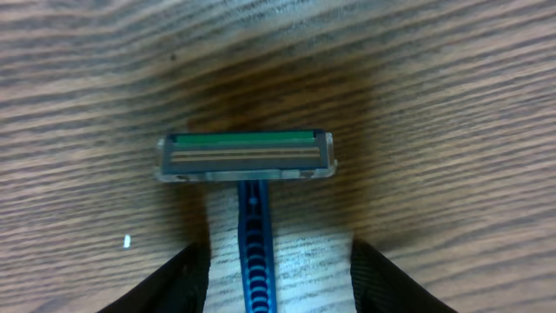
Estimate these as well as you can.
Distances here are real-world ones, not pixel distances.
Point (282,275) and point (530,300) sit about 9.5 cm from each other.
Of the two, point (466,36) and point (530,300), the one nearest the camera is point (466,36).
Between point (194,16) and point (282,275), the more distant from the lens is point (282,275).
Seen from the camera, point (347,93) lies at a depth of 8.1 cm.
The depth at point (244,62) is 7.8 cm.
